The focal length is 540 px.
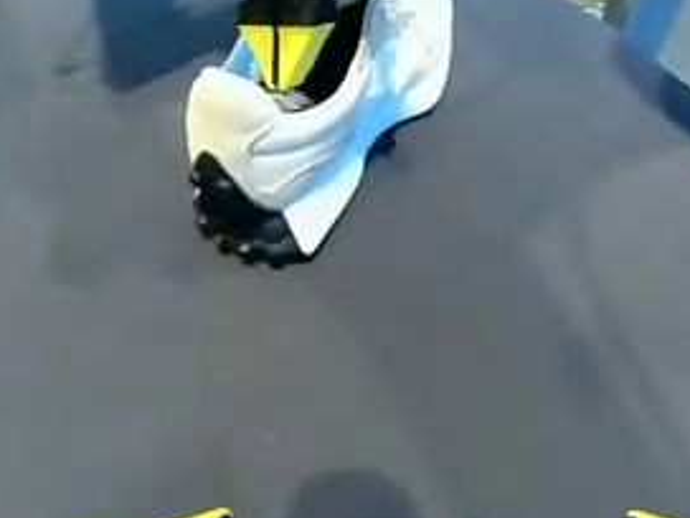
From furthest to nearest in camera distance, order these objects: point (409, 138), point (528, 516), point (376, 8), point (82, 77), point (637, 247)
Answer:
point (82, 77) > point (409, 138) > point (637, 247) > point (376, 8) > point (528, 516)

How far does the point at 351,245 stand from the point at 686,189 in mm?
261

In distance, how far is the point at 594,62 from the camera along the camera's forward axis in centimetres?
42.9

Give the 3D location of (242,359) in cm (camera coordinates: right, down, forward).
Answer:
(-6.0, 5.6, 29.9)

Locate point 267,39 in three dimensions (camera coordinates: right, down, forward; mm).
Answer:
(-42, -111, 254)

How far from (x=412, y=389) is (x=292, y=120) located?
15.7 centimetres

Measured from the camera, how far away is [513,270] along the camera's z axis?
320 millimetres

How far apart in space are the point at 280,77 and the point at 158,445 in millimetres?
206

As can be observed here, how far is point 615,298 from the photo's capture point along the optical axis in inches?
12.05

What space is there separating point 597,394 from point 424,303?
11.5cm

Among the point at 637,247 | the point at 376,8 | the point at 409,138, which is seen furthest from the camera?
the point at 409,138

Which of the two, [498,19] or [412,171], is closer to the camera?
[412,171]

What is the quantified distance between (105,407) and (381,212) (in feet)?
0.69

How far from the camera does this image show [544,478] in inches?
9.97

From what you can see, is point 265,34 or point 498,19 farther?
point 498,19

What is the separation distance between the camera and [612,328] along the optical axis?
0.30 metres

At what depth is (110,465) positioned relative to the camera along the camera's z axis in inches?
10.62

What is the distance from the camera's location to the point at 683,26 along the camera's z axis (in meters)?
0.63

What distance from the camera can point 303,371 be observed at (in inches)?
11.56

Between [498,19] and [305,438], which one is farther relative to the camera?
[498,19]

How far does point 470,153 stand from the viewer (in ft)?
1.22

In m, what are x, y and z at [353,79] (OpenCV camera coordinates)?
(0.003, -0.100, 0.288)

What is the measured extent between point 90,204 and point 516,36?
1.265 feet
